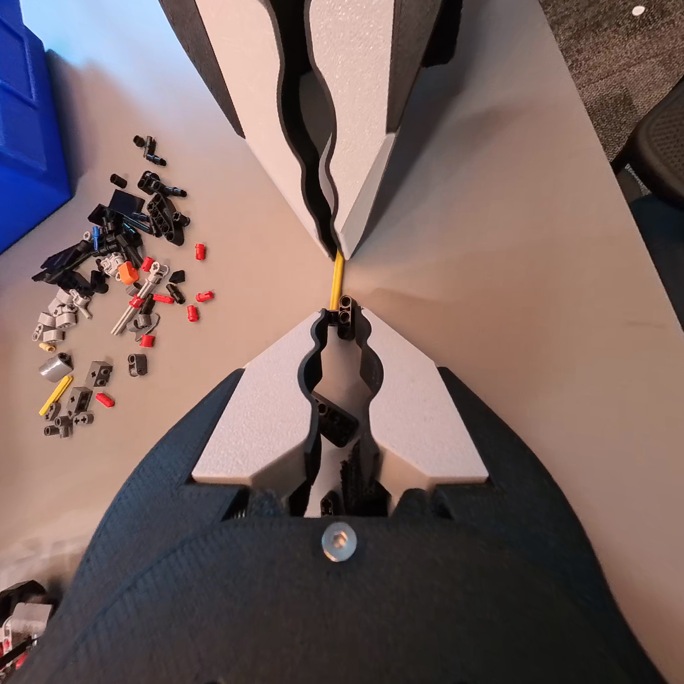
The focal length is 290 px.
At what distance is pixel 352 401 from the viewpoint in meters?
0.150

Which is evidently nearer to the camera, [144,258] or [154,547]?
[154,547]

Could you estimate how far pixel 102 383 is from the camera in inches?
8.07

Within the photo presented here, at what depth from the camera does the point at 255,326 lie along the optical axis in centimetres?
17.4

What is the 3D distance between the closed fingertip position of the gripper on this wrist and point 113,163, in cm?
23.8

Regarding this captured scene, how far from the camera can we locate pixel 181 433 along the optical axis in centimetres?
7.2

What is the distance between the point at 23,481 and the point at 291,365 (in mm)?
286

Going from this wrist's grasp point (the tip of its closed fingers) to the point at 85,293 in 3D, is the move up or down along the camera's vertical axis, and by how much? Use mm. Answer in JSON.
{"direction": "up", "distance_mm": 21}

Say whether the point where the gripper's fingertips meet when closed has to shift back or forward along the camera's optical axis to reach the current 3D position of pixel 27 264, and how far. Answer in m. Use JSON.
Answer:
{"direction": "forward", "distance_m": 0.102}

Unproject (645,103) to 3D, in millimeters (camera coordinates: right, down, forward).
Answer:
(803, -631, 759)

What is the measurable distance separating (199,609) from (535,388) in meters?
0.136

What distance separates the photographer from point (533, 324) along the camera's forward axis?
12.8cm

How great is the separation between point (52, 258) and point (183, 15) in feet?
0.784

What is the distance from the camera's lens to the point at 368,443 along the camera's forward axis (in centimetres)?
7.4

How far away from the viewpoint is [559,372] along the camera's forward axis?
0.123 m

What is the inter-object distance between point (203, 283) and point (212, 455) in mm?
151

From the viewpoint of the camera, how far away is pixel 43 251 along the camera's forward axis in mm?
248

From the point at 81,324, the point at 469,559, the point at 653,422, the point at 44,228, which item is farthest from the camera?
the point at 44,228

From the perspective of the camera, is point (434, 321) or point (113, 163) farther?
point (113, 163)

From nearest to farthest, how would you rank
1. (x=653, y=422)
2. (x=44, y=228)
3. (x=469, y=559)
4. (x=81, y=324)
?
(x=469, y=559) → (x=653, y=422) → (x=81, y=324) → (x=44, y=228)

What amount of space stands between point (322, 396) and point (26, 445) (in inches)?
10.17

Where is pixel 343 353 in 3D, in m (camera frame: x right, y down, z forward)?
(0.001, 0.006, 0.154)

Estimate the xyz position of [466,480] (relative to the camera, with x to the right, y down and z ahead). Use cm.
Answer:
(2.7, 3.0, 6.3)

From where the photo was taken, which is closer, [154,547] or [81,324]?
[154,547]

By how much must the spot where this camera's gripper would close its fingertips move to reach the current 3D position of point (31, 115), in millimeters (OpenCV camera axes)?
(-235, -156, 65)

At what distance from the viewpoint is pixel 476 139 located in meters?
0.144

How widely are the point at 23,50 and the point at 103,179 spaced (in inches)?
4.93
